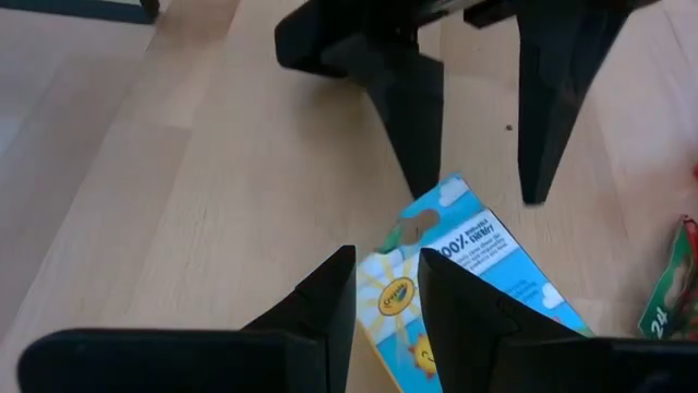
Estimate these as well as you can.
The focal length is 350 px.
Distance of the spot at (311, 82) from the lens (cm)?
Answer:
That's 21.3 cm.
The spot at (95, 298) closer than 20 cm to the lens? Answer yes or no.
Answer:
yes
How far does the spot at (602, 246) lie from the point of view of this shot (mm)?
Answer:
Depth: 168 mm.
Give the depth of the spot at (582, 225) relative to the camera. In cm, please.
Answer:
It's roughly 17.1 cm from the lens.
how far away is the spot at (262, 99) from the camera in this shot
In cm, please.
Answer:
The camera is 20.2 cm from the spot at (262, 99).
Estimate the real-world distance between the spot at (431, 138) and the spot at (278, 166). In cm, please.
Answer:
8.3 cm
